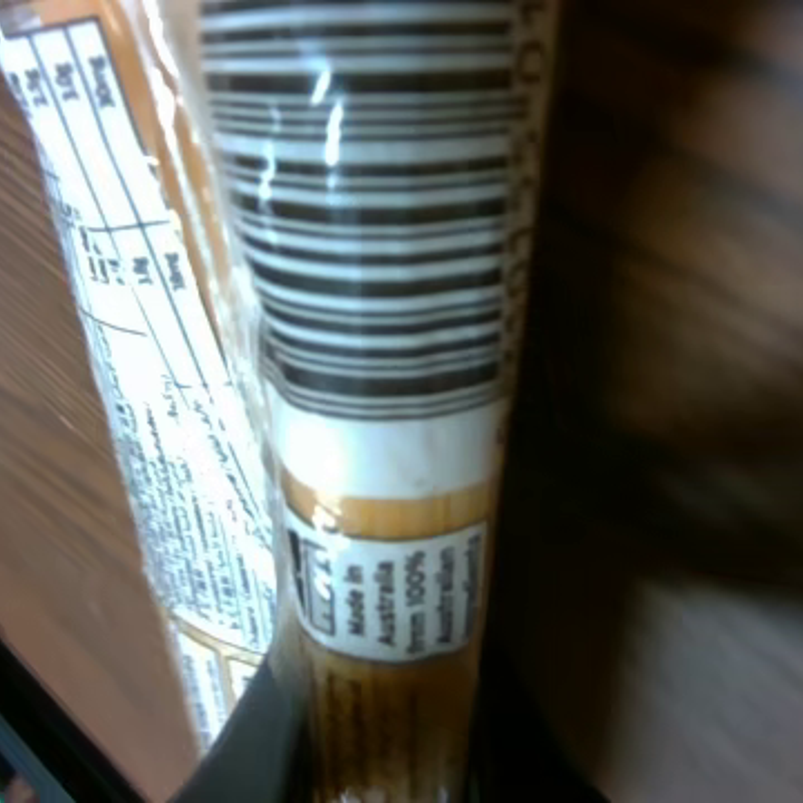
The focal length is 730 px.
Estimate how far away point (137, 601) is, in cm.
21.1
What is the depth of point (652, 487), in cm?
8.7
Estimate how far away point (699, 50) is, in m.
0.07
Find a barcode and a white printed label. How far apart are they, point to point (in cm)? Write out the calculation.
Barcode: pixel (364, 99), depth ≈ 5.3 cm
White printed label: pixel (389, 592), depth ≈ 6.4 cm
Offset across the image ≈ 3.9 cm
Depth offset = 6.4 - 5.3 = 1.1 cm
Straight-line distance = √(offset across the image² + depth offset²) = √(3.9² + 1.1²) = 4.1 cm
